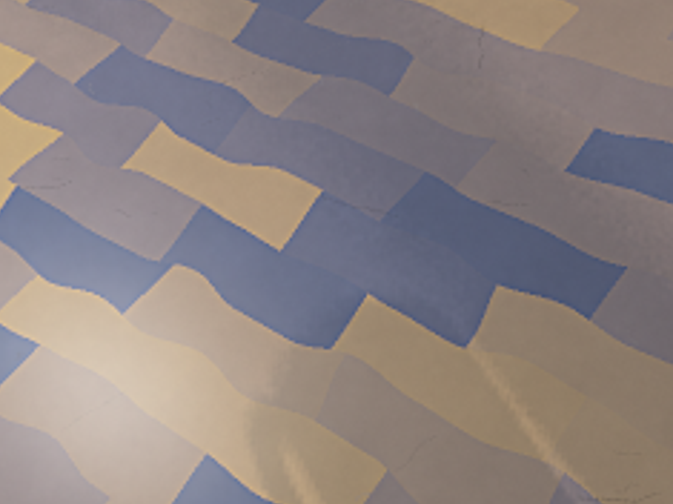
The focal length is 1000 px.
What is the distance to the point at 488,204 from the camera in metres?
0.44

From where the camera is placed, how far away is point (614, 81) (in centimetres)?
46.0

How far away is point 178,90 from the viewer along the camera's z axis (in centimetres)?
53.5

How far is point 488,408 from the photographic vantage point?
384 mm
